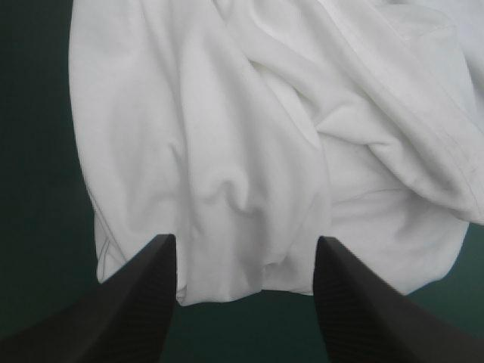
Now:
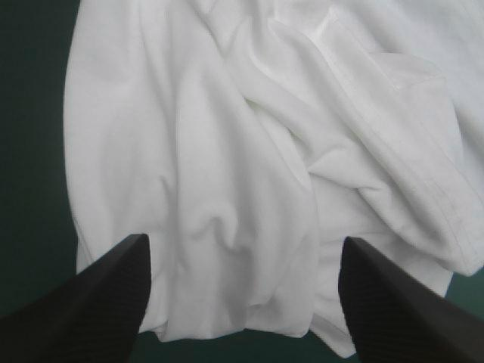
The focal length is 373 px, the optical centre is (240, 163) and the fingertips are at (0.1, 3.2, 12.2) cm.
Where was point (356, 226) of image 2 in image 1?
[368, 184]
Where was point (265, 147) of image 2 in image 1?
[272, 107]
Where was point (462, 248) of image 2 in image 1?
[476, 197]
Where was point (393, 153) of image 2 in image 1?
[403, 107]
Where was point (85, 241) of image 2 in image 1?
[101, 211]
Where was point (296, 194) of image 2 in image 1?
[305, 153]
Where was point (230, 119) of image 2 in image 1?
[235, 82]
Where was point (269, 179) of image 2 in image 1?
[277, 140]
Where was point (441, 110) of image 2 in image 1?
[451, 60]
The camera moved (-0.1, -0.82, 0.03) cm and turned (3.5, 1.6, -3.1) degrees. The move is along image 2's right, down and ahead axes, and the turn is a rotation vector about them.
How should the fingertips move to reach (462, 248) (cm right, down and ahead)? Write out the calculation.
Same point in image 1: (476, 197)
Lens distortion: small
Corrected for the turn = (476, 197) rotated by (-3.5, -1.6, 3.1) degrees = (461, 232)
Shift in y = 232 - 248 = -16 px
Pixels from centre = 232 - 163 = 69 px
Depth = (focal length · move down - pixels from centre · move ahead) / shift = (373 · (-0.82) - 69 · 0.03) / (-16) = (-305.86 - 2.07) / (-16) = -307.93 / (-16) = 19.2 cm
Right of the camera = (x - centre x) · depth / focal length = (462 - 240) · 19.2 / 373 = 11.4 cm
Down from the camera = (y - centre y) · depth / focal length = (248 - 163) · 19.2 / 373 = 4.4 cm
Offset = (right, down, depth) - fingertips = (11.4, 4.4, 19.2) - (0.1, 3.2, 12.2) = (11.3, 1.2, 7.0) cm
If I closed now, would that point be between the fingertips? no
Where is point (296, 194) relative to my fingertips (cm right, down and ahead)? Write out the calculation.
Same point in image 1: (305, 153)
Lens distortion: small
Corrected for the turn = (305, 153) rotated by (-3.5, -1.6, 3.1) degrees = (294, 179)
Shift in y = 179 - 194 = -15 px
Pixels from centre = 179 - 163 = 16 px
Depth = (focal length · move down - pixels from centre · move ahead) / shift = (373 · (-0.82) - 16 · 0.03) / (-15) = (-305.86 - 0.48) / (-15) = -306.34 / (-15) = 20.4 cm
Right of the camera = (x - centre x) · depth / focal length = (296 - 240) · 20.4 / 373 = 3.1 cm
Down from the camera = (y - centre y) · depth / focal length = (194 - 163) · 20.4 / 373 = 1.7 cm
Offset = (right, down, depth) - fingertips = (3.1, 1.7, 20.4) - (0.1, 3.2, 12.2) = (3.0, -1.5, 8.2) cm
If I closed now, would that point be between the fingertips? no
